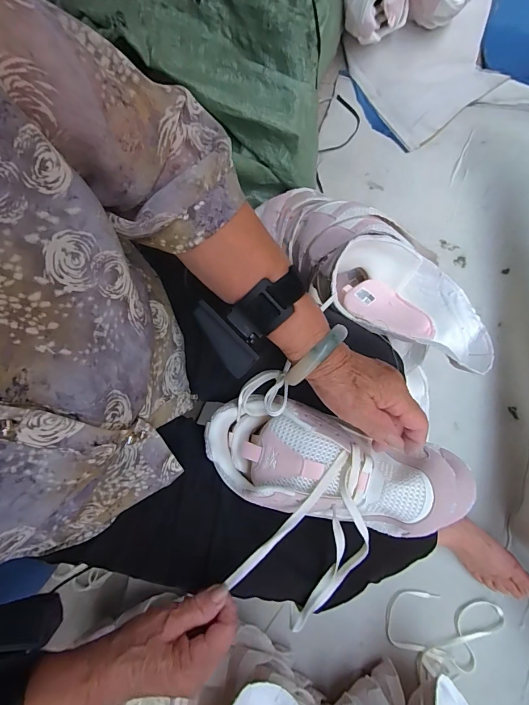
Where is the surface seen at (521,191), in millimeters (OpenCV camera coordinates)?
(521, -326, 742)

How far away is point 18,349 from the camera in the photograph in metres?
0.186

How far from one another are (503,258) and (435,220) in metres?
0.163

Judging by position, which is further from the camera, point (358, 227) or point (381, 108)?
point (381, 108)

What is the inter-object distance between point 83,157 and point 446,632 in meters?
0.864

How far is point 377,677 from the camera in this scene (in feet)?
1.957

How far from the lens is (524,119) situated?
791 millimetres

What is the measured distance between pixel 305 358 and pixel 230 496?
0.179 metres

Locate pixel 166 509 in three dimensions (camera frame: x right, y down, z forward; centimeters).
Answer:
(-10.3, 16.5, 38.5)

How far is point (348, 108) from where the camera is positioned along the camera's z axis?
88.5 centimetres

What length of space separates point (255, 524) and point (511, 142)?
91.9 cm

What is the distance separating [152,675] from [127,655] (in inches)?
0.94

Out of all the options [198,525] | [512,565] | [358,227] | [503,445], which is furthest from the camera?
[503,445]

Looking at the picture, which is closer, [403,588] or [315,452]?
[315,452]

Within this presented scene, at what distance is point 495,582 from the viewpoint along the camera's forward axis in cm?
62.4

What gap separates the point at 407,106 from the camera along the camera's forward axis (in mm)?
865

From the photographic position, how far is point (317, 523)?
0.367 meters

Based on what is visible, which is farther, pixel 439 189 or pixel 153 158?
pixel 439 189

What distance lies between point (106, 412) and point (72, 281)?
0.083 m

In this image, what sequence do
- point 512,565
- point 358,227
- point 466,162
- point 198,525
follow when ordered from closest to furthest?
point 198,525 < point 358,227 < point 512,565 < point 466,162

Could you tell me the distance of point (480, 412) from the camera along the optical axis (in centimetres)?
72.8

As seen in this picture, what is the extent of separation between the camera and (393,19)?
0.813 meters

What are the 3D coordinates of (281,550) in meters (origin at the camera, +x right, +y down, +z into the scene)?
(0.016, 0.188, 0.349)
